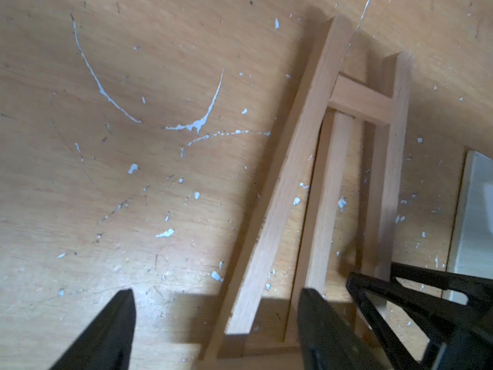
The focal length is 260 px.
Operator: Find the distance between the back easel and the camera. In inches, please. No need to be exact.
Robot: roughly 8 in
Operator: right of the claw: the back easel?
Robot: yes
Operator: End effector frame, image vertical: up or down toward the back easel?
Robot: up
